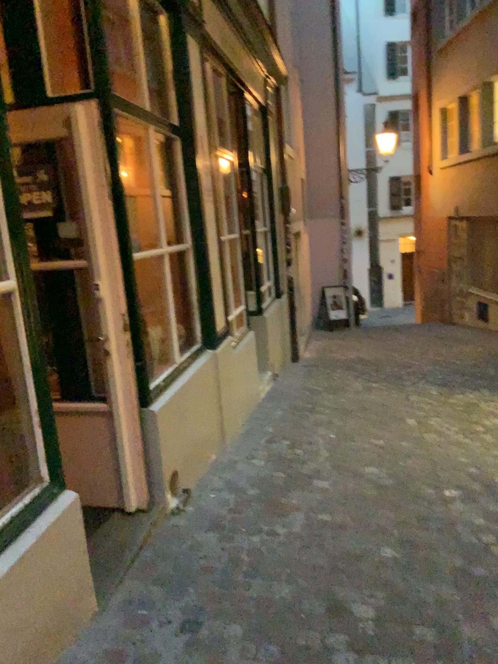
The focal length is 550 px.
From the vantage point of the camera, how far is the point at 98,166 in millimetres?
2557

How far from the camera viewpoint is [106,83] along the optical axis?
2602mm

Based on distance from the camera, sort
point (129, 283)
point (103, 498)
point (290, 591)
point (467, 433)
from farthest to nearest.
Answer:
1. point (467, 433)
2. point (103, 498)
3. point (129, 283)
4. point (290, 591)

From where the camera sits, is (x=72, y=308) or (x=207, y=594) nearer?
(x=207, y=594)

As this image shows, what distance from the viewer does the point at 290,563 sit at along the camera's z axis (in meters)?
2.50

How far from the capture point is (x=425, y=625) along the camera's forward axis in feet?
6.74

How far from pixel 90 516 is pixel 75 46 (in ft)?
7.75

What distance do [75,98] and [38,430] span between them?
1.51 meters

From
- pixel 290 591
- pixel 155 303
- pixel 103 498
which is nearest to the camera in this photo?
pixel 290 591

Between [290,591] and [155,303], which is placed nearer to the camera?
[290,591]

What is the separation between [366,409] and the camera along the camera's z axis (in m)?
4.99

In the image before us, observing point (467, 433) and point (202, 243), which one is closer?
point (202, 243)

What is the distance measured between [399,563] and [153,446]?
1342 mm

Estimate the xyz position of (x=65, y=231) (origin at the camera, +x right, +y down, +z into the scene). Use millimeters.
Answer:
(-937, -480, 2799)

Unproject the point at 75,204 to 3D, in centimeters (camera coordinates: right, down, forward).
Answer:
(-88, -61, 278)

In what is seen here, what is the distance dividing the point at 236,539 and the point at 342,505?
706 millimetres

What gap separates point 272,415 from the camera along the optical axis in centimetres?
492

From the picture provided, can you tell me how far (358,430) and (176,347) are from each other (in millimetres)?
1679

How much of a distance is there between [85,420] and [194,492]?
84 cm

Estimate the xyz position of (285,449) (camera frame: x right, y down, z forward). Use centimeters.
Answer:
(28, 93, 410)

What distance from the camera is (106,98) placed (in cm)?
256

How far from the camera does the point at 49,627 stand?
1.85 meters

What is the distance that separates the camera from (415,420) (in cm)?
467
